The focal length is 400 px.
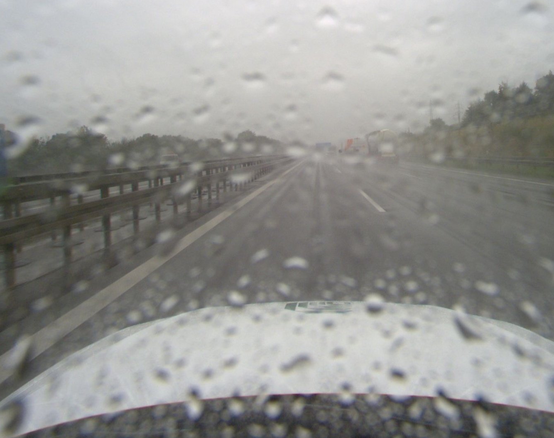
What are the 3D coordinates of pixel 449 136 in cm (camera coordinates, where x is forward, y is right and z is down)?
(3956, 1801, -839)

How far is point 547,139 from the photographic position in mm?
26989

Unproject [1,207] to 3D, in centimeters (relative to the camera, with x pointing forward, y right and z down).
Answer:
(616, -388, -21)

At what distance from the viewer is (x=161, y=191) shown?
1088 cm

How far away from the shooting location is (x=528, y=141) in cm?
3148

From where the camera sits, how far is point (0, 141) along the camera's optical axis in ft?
78.5

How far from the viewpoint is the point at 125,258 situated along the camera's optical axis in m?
6.30

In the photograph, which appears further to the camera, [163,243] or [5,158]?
[5,158]

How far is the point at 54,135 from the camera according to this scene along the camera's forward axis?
49.9 metres

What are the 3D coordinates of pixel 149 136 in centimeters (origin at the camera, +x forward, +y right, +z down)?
(7293, -2253, -1481)

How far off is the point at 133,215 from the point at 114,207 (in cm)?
189

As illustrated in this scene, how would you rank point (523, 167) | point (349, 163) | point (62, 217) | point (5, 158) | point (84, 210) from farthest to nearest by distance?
point (349, 163), point (5, 158), point (523, 167), point (84, 210), point (62, 217)

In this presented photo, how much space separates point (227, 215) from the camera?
10004 mm

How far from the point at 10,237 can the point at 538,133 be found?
36.9 m

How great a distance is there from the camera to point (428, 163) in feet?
134

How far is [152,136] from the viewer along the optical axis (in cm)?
7286

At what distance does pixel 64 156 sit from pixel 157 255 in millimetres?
48283

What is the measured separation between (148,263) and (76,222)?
2.01 m

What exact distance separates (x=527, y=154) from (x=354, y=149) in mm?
13250

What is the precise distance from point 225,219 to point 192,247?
2.47 metres

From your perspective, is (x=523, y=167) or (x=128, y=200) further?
(x=523, y=167)

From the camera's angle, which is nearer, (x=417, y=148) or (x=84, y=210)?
(x=84, y=210)

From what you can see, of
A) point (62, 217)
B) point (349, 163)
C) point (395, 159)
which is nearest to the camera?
point (62, 217)
